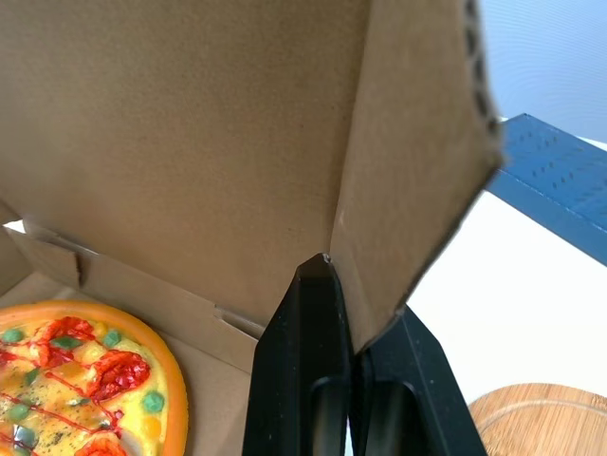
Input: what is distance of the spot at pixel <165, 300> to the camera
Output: 21.9 cm.
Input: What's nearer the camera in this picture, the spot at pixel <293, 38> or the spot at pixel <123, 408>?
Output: The spot at pixel <293, 38>.
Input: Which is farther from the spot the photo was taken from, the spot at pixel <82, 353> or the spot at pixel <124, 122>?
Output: The spot at pixel <82, 353>.
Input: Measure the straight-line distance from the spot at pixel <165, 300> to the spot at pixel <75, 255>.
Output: 6.4 cm.
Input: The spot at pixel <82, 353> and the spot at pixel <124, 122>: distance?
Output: 15.6 cm.
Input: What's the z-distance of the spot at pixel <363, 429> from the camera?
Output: 6.3 cm.
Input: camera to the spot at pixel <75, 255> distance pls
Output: 22.6 cm.
